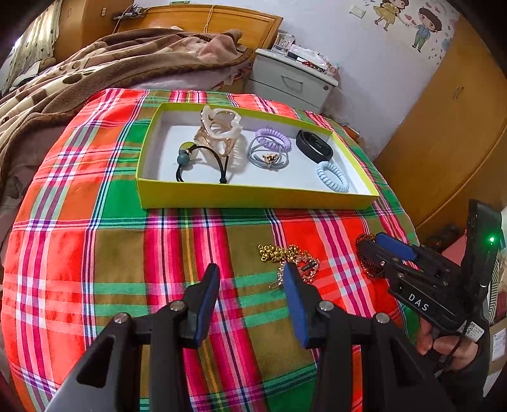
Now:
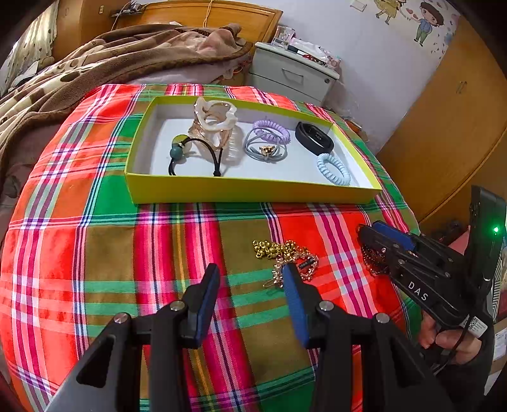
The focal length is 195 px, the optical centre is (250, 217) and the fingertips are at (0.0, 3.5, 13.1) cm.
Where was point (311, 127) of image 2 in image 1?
[312, 135]
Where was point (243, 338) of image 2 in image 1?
[250, 337]
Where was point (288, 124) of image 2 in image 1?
[289, 132]
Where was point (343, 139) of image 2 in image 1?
[342, 147]
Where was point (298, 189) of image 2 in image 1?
[300, 196]
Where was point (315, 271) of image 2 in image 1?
[317, 273]
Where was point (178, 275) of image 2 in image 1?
[188, 278]
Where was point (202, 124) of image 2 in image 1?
[209, 132]
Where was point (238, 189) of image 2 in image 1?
[243, 196]
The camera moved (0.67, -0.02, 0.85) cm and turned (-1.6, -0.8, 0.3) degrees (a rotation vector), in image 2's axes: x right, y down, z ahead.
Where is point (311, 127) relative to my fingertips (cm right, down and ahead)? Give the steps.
Match in image 1: (312, 135)
Lens distortion: too large to triangulate
Depth ≈ 27.4 cm
Right of the camera ≈ 9.7 cm
Down from the camera ≈ -14.3 cm
From the fingertips = (right, down, depth) − fingertips = (9.7, -14.3, 27.4) − (0.0, 3.5, 13.1) = (9.7, -17.8, 14.3) cm
Between the fingers? no
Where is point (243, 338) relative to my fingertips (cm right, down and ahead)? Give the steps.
Match in image 1: (250, 337)
Lens distortion: too large to triangulate
Depth ≈ 11.2 cm
Right of the camera ≈ -0.5 cm
Down from the camera ≈ 8.0 cm
From the fingertips = (right, down, depth) − fingertips = (-0.5, 8.0, 11.2) − (0.0, 3.5, 13.1) = (-0.5, 4.5, -1.9) cm
Between the fingers? no
